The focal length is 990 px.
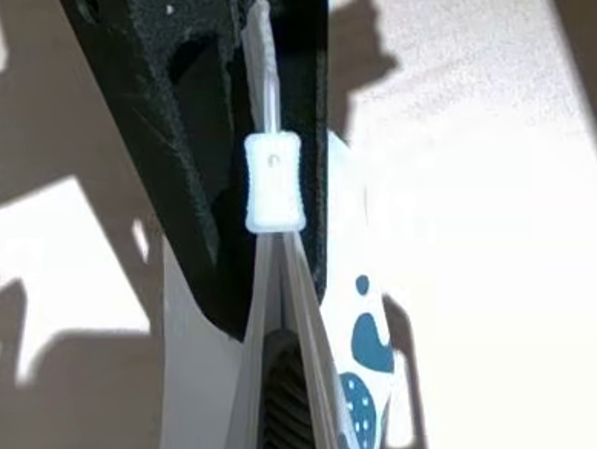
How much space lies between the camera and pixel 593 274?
29.8 cm

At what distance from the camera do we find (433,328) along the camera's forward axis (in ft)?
0.94

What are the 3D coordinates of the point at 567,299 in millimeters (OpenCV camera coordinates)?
(78, 22, 295)

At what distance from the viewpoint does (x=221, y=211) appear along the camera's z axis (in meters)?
0.17

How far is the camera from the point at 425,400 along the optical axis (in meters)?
0.28

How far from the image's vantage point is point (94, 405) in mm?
269

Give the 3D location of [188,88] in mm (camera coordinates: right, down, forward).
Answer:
(-18, -22, 156)

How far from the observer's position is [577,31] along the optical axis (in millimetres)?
315

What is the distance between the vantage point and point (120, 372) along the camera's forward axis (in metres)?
0.27

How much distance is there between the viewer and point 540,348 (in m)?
0.29

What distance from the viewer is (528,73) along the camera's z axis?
1.015 ft

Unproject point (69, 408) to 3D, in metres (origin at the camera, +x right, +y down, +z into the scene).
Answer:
(-0.063, 0.050, 0.268)
